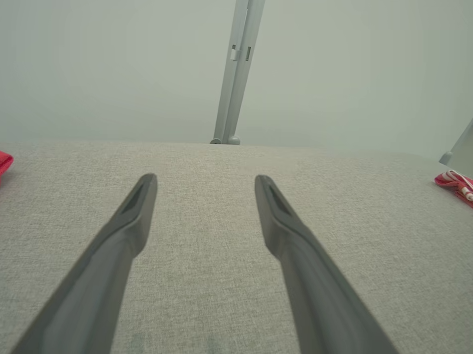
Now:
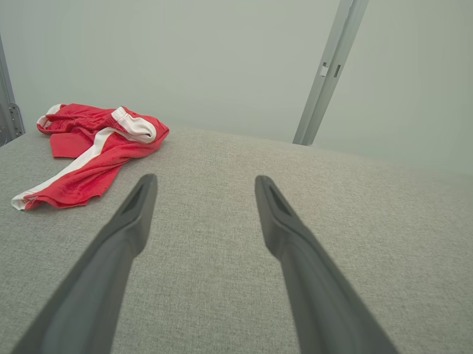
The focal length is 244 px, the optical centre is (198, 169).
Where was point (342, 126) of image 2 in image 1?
[261, 112]
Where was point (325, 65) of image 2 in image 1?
[235, 47]
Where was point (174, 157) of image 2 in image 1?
[20, 200]
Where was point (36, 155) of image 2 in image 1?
out of view
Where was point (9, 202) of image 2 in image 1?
out of view
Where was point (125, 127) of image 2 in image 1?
out of view
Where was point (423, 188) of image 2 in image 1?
[349, 182]
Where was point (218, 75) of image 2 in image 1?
[113, 66]
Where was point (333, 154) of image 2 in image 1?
[251, 152]
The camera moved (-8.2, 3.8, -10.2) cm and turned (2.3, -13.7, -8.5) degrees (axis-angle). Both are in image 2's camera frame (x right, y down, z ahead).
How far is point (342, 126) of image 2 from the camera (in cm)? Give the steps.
Same point in image 1: (261, 112)
Lens distortion: small
Corrected for the turn = (261, 112) rotated by (-2.3, 13.7, 8.5) degrees = (336, 132)
Shift in x = 336 - 342 = -6 px, too small to triangulate
Estimated depth ≈ 77.8 cm
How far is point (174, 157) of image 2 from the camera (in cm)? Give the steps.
Same point in image 1: (20, 200)
Lens distortion: small
Corrected for the turn = (20, 200) rotated by (-2.3, 13.7, 8.5) degrees = (94, 186)
Shift in x = 94 - 174 = -80 px
Pixels from centre = 94 - 198 = -104 px
Depth = (focal length * move right - pixels from centre * move ahead) / shift = (244 * (-8.2) - (-104) * (-10.2)) / (-80) = (-2000.8 - 1060.8) / (-80) = -3061.6 / (-80) = 38.3 cm
